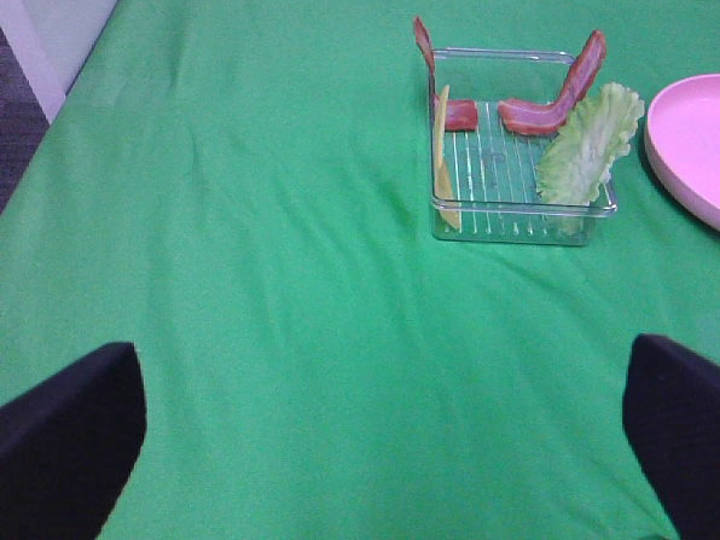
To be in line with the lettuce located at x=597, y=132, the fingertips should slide 16.8 centimeters to the right.
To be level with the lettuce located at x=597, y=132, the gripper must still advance 34.8 centimeters.
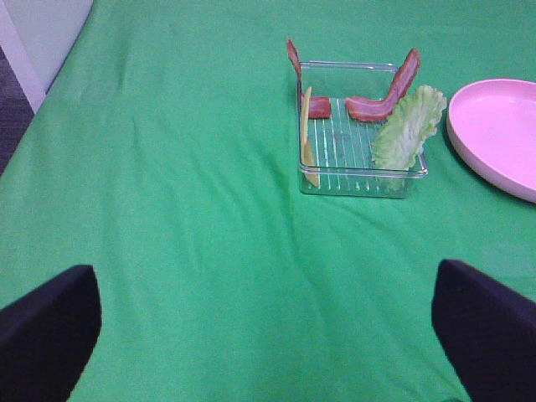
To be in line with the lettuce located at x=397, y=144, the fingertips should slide 15.5 centimeters to the right.
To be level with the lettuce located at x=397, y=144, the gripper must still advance 35.3 centimeters.
